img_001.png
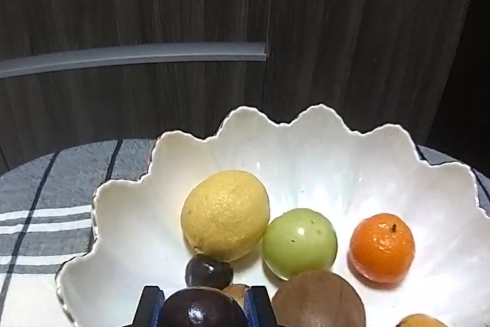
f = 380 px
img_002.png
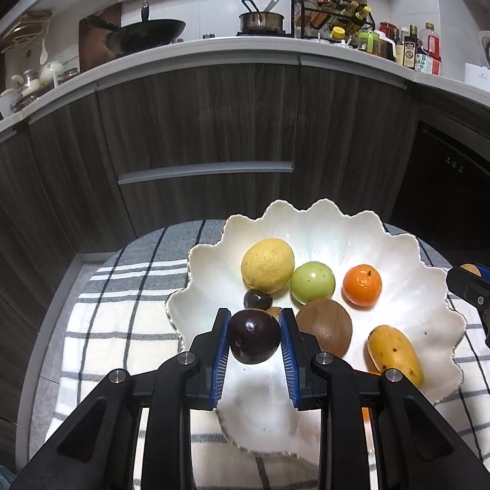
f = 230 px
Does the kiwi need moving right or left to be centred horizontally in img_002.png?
left
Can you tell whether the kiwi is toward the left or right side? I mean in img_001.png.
right
